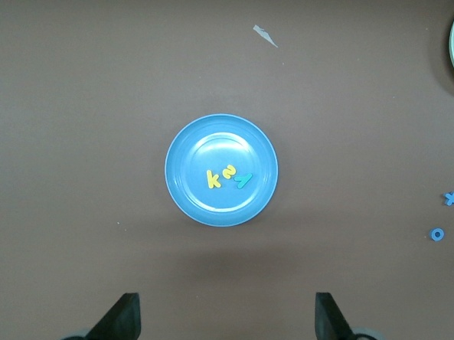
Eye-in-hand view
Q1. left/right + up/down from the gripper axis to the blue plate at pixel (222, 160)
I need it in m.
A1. Left: 0.035 m and up: 0.077 m

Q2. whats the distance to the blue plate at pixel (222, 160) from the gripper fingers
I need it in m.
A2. Approximately 0.388 m

